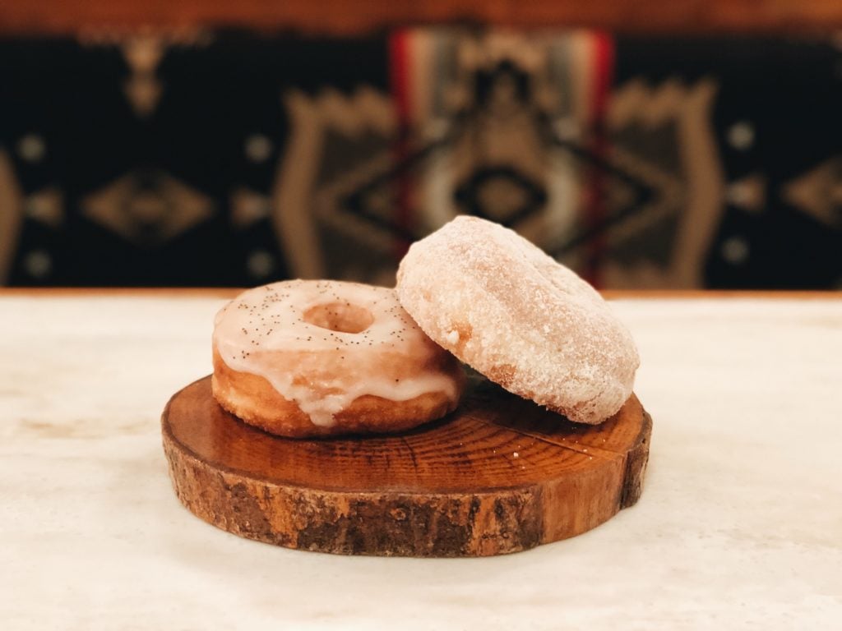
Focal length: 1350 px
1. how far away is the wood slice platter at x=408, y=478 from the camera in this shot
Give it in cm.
46.9 cm
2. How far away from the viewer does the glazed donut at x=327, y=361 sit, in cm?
50.1 cm
